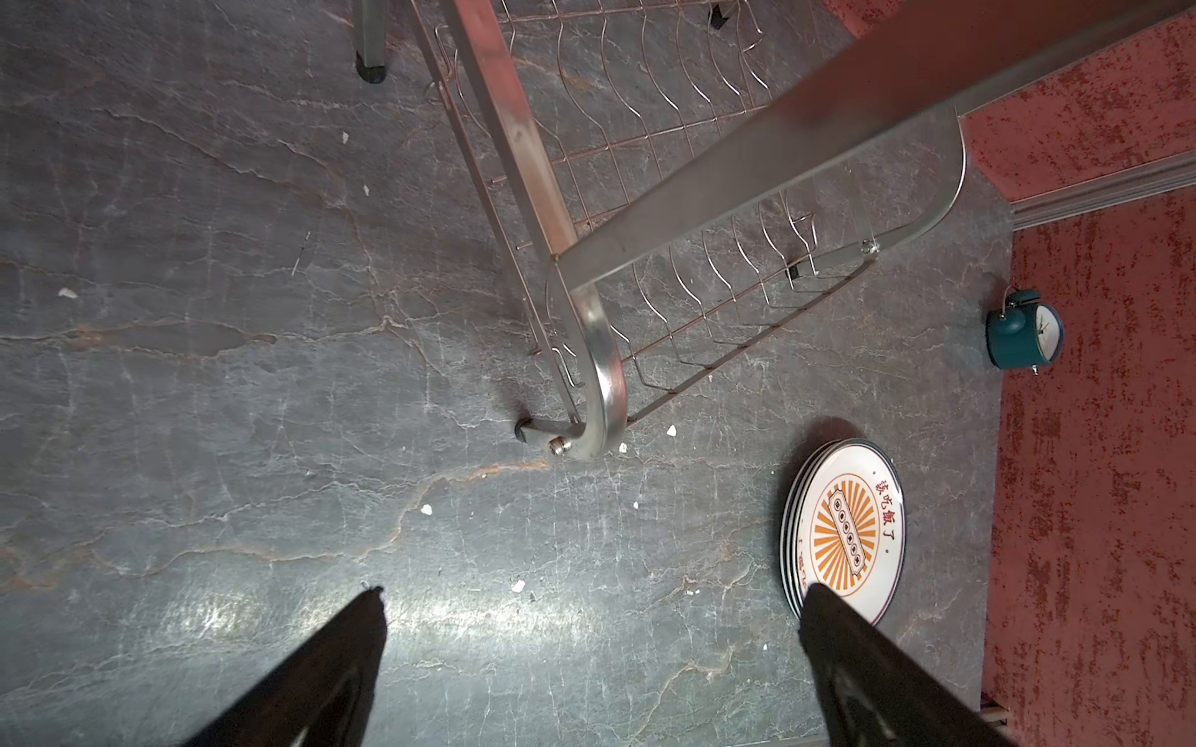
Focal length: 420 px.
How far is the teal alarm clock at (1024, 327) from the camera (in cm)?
54.9
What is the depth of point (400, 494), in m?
0.251
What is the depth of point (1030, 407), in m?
0.657
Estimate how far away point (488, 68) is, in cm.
13.1
